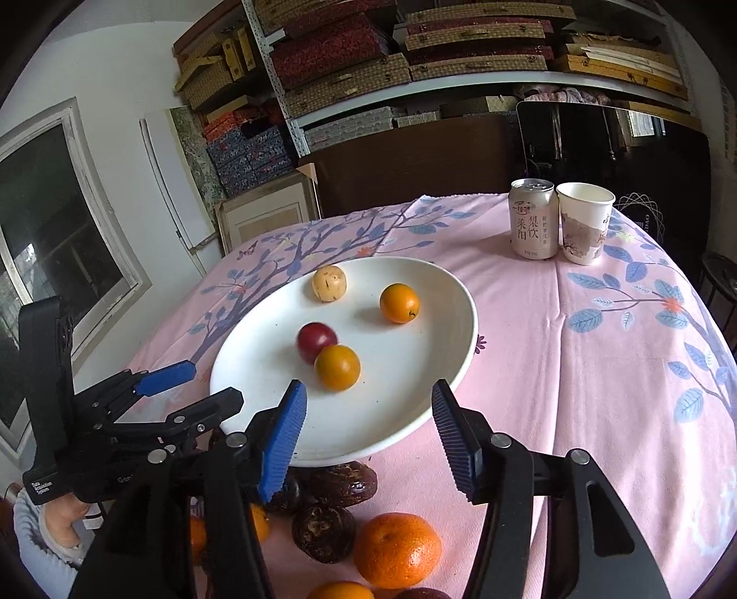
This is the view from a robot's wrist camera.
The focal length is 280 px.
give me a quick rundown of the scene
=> A table with a pink floral cloth holds a big white plate with four small round items on it, and more fruit lies in front of the plate. A can and a cup stand at the back right, and shelves stacked with patterned boxes are behind the table. Black gripper jaws with blue pads reach in from the bottom, and a second gripper is on the left.
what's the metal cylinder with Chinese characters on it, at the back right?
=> A drink can
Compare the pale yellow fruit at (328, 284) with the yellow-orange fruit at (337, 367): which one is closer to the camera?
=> Closer: the yellow-orange fruit
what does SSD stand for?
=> Solid-state drive
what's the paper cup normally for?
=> It's used for holding a drink.
